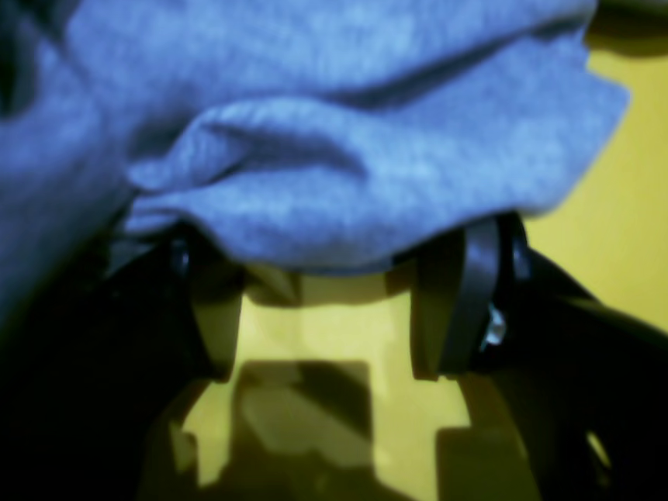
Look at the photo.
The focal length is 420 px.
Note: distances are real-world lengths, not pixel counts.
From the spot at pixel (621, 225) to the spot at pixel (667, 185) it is 2 cm.
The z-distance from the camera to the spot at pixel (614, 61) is 13 cm.
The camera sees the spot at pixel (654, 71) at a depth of 13 cm.
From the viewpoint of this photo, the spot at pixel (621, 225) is 12 cm away.
